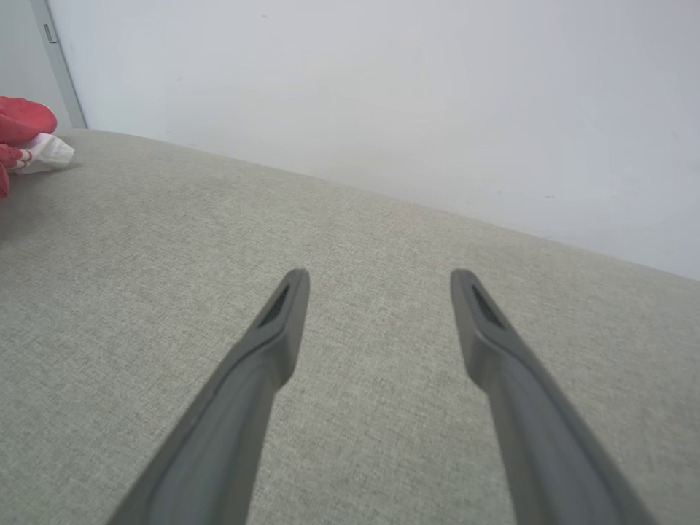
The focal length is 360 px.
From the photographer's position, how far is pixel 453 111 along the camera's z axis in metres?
0.498

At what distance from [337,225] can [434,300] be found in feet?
0.402

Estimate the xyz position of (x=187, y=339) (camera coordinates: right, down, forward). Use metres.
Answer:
(-0.092, 0.044, 0.207)

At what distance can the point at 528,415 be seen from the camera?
0.063 metres

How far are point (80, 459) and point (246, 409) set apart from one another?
0.140 metres

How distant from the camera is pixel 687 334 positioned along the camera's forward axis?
0.235 m

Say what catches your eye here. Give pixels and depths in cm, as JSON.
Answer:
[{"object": "pale wall", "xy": [419, 110], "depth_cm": 51.9}]

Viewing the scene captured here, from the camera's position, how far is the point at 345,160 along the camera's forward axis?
2.005 ft

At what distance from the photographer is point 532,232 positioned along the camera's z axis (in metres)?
0.537

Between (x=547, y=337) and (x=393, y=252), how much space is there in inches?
5.13

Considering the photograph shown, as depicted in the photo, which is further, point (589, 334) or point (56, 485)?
point (589, 334)

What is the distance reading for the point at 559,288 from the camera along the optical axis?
0.270 metres

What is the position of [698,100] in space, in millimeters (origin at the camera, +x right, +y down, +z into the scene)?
(413, -193, 373)

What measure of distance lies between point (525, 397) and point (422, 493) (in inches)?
4.25

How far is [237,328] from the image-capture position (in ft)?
0.705

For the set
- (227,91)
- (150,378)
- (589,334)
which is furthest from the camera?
(227,91)

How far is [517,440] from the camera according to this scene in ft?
0.203

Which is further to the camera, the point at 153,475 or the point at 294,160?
the point at 294,160
